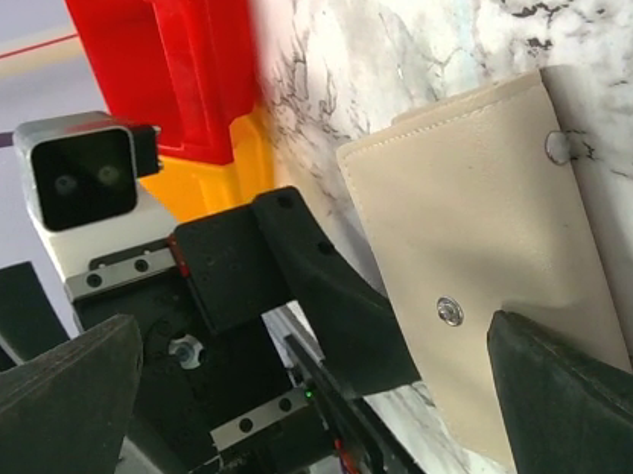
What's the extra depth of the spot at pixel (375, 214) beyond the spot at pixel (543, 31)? about 0.058 m
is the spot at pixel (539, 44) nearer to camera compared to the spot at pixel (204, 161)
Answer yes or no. yes
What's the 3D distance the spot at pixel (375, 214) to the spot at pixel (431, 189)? about 0.032 m
